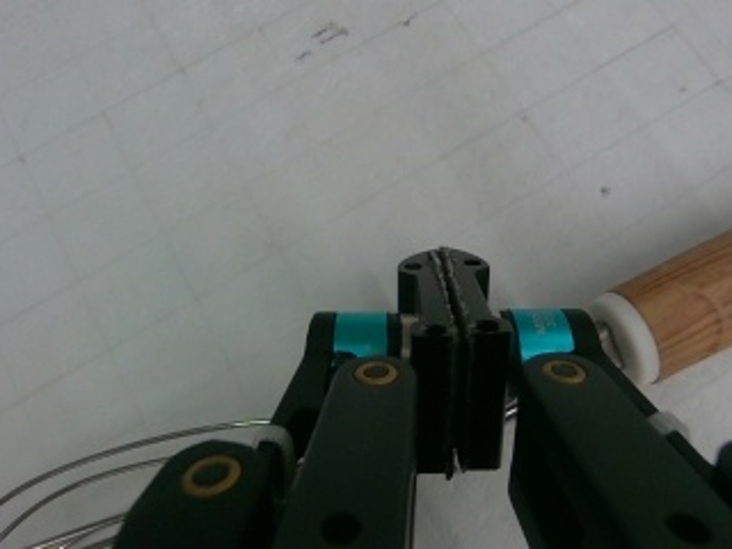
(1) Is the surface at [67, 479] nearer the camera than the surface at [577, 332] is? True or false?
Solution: false
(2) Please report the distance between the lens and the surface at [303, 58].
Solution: 131 mm
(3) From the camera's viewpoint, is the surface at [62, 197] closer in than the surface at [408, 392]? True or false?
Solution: false
